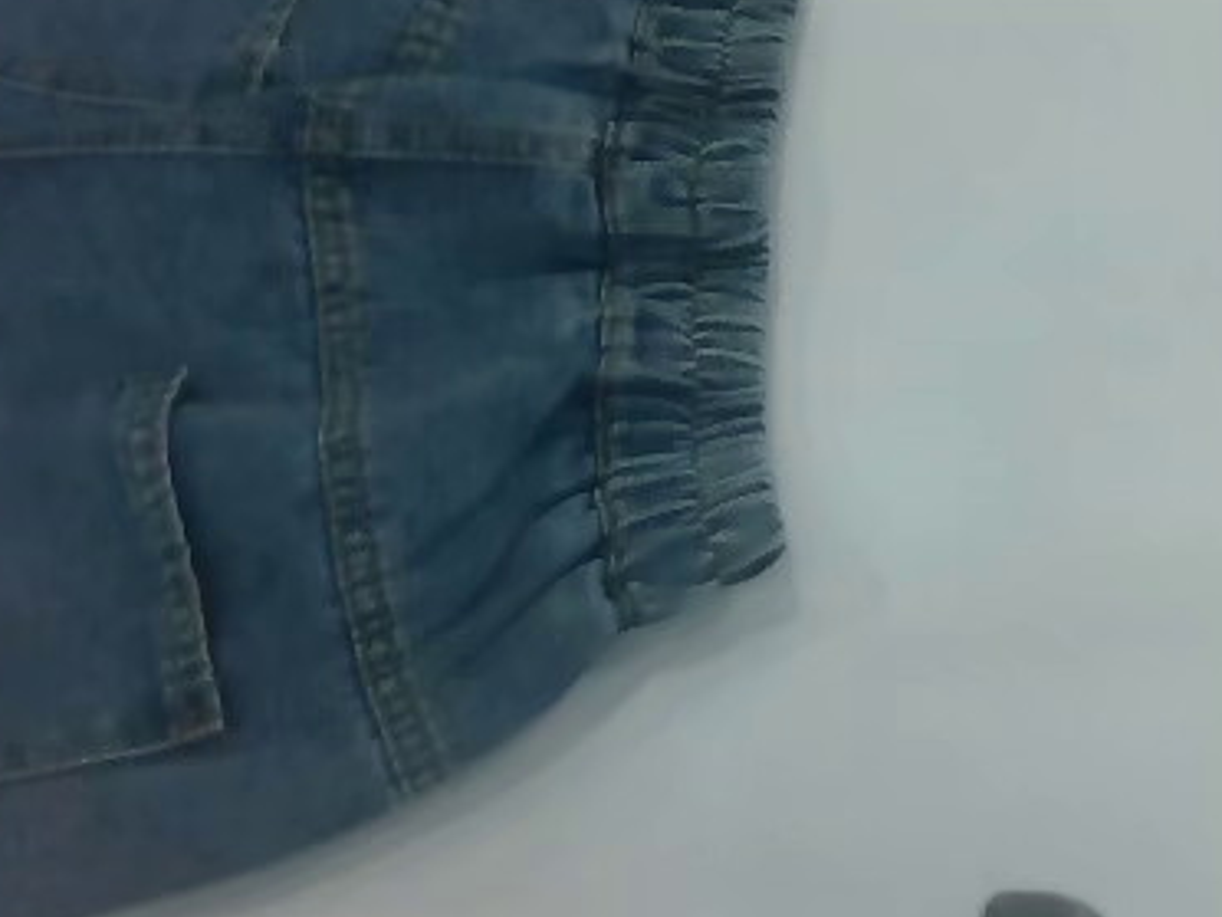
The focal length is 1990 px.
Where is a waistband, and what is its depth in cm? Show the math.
Pixel: (688, 507)
Opposite edges: (602, 269), (766, 274)
Apparent size = sqrt((766 - 602)^2 + (274 - 269)^2) = 164 px
Real size ≈ 4.3 cm
Distance from the camera = focal length * real size / apparent size = 1990 * 4.3 / 164 = 52.2 cm
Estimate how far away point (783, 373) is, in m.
0.52
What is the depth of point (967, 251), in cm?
54.0
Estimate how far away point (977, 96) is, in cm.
57.2
